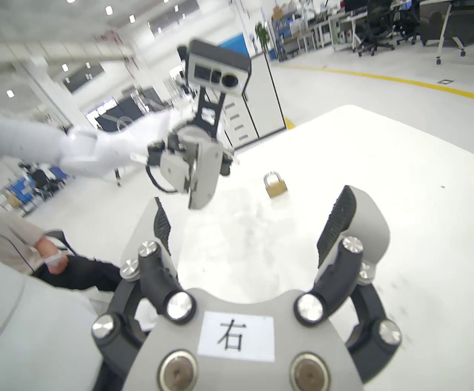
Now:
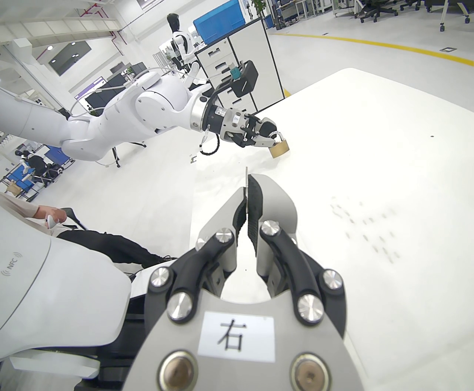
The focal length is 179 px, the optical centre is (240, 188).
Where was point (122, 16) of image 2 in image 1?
[136, 43]
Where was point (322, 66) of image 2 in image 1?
[322, 96]
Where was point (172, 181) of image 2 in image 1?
[170, 203]
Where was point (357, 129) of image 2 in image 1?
[359, 172]
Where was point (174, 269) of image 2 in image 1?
on the gripper
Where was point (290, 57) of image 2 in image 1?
[292, 88]
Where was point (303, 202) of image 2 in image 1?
[301, 256]
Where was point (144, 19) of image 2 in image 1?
[157, 48]
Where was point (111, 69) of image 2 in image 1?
[122, 91]
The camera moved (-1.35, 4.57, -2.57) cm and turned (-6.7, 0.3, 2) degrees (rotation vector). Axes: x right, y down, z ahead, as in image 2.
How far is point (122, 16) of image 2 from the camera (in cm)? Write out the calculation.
In image 1: (136, 43)
Lens distortion: too large to triangulate
Estimated depth ~ 433.0 cm
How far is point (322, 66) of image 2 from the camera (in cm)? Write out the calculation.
In image 1: (322, 96)
Lens distortion: small
With the camera's turn undone = (322, 96) rotated by (6.7, -0.3, -2) degrees = (323, 65)
Shift in x = 323 - 322 = 1 px, too small to triangulate
Estimated depth ~ 238.4 cm
